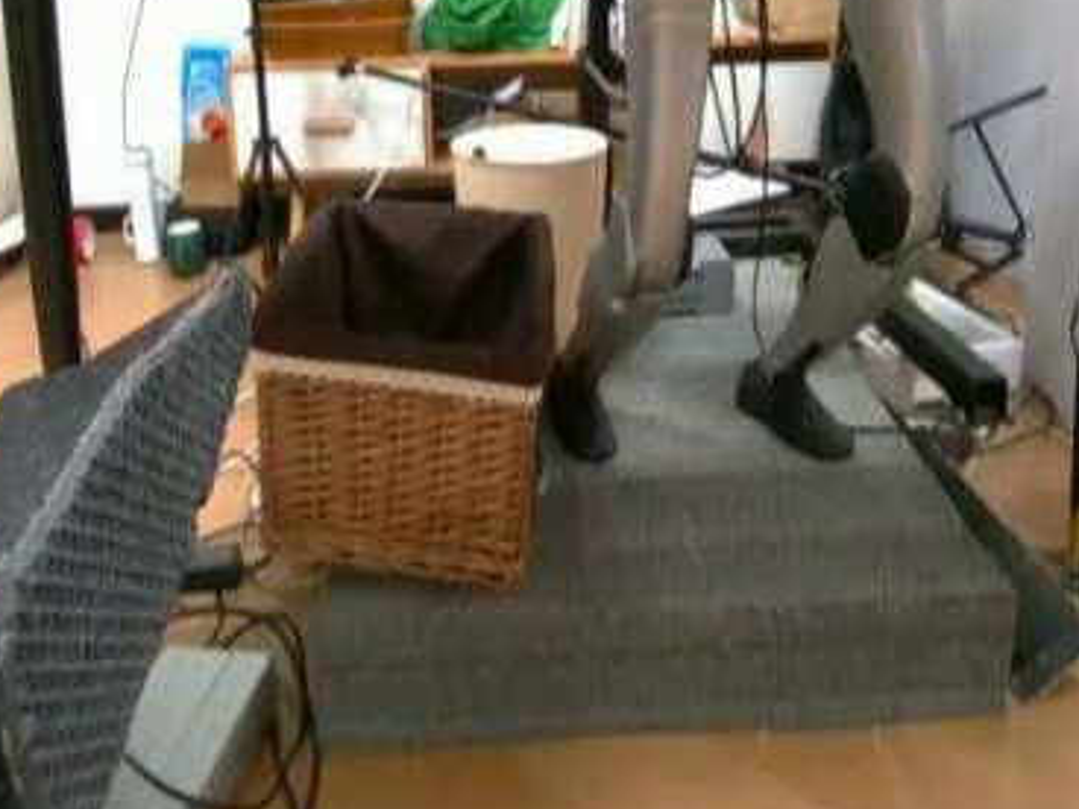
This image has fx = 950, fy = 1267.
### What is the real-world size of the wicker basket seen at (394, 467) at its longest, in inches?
11.7in.

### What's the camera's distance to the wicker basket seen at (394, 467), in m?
1.020m.

